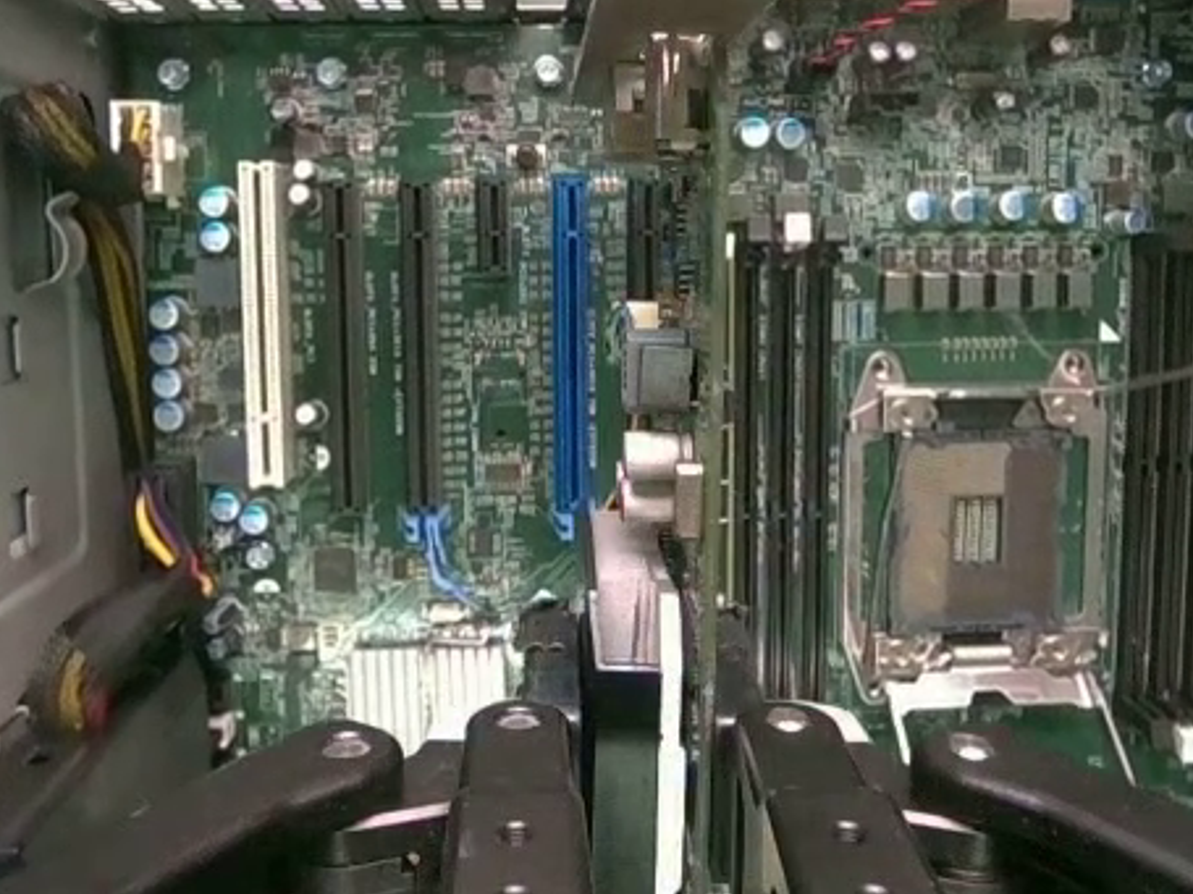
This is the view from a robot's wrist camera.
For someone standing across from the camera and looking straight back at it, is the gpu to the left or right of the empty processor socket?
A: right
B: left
A: right
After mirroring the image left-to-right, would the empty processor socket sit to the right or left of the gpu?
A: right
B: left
B: left
